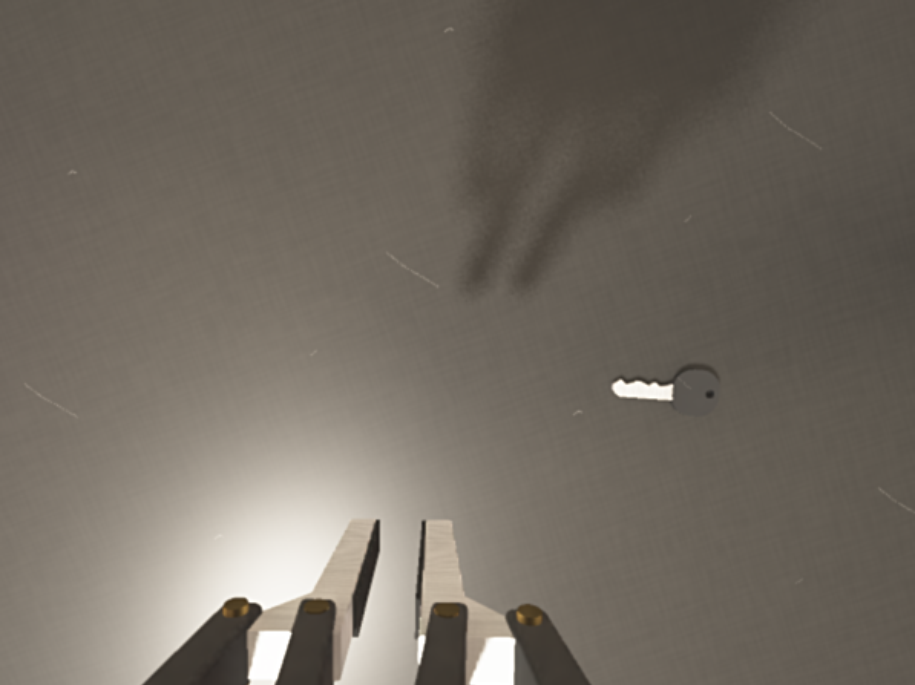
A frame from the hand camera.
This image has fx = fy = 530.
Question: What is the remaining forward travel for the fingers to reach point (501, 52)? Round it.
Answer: 4 inches

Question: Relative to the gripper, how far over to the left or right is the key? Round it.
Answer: right by 5 inches

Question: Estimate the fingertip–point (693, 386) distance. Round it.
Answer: 6 inches

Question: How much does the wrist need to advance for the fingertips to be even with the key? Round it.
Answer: 4 inches

